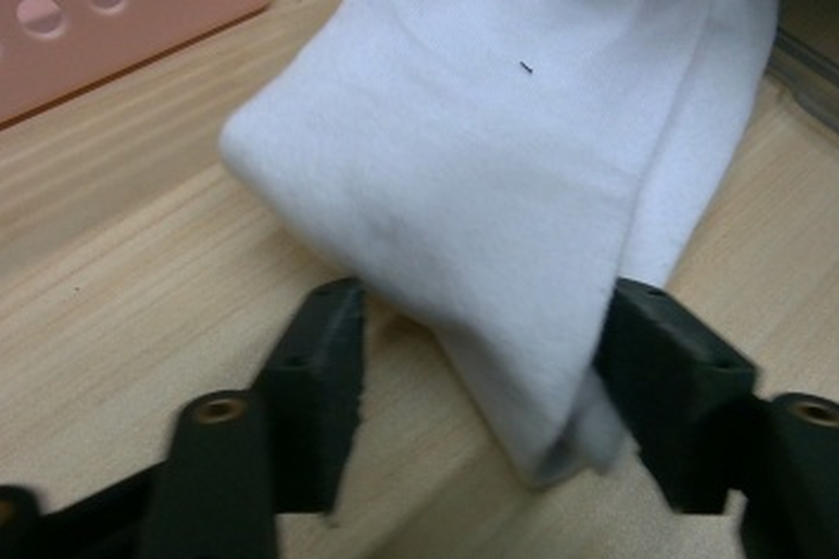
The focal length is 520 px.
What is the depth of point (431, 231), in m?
0.083
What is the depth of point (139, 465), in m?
0.100
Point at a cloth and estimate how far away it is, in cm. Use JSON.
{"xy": [469, 179], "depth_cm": 9.0}
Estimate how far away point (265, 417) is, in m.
0.062
